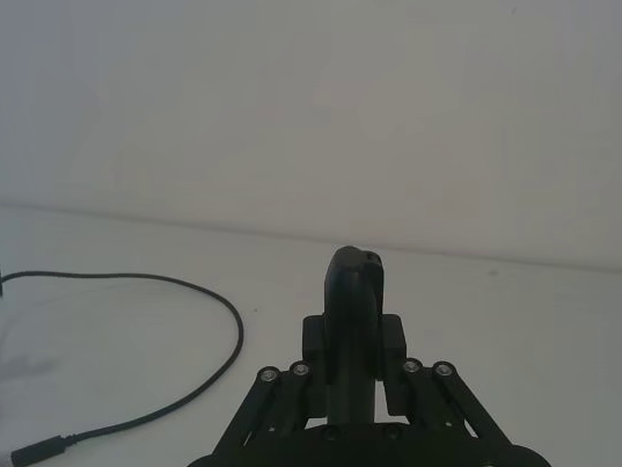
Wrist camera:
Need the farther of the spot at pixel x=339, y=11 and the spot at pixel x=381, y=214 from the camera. The spot at pixel x=381, y=214 is more distant.
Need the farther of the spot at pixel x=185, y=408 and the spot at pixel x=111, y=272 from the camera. The spot at pixel x=111, y=272 is more distant.
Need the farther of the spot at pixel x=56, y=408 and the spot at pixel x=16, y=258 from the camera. The spot at pixel x=16, y=258 is more distant.
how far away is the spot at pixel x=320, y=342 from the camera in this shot About 6.2in from the camera.
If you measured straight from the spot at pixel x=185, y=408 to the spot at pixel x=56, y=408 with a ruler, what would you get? It comes to 4.4in.
